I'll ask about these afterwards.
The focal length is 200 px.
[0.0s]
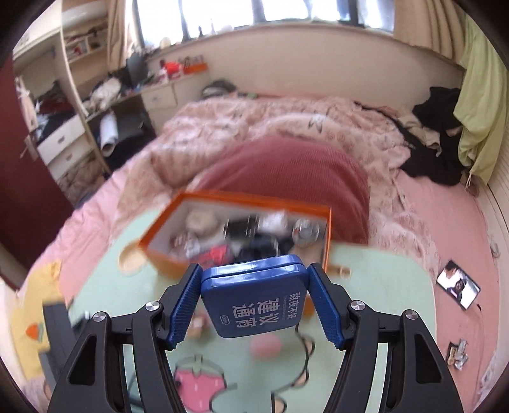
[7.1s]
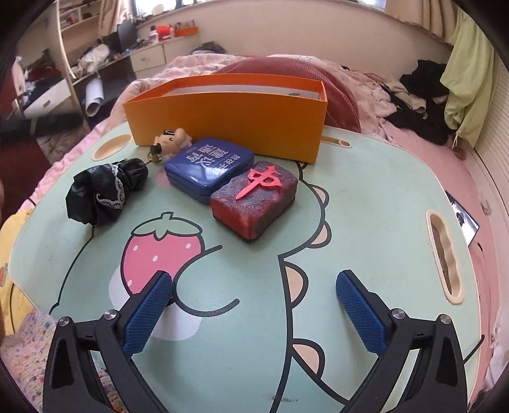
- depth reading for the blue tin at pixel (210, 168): 6 inches
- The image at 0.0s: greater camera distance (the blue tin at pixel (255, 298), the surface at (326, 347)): the surface at (326, 347)
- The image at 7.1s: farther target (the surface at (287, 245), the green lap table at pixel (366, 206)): the green lap table at pixel (366, 206)
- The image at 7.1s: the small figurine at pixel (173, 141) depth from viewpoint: 7 inches
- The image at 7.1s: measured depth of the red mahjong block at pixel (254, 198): 5 inches
